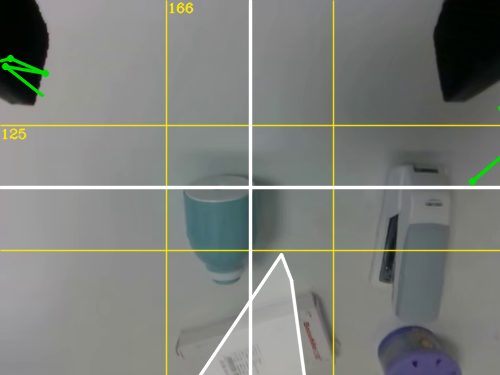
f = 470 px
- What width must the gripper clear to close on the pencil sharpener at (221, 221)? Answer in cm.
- About 5.8 cm
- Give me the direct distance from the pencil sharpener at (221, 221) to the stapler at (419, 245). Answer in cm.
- About 17.1 cm
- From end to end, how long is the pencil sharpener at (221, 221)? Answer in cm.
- About 9.4 cm
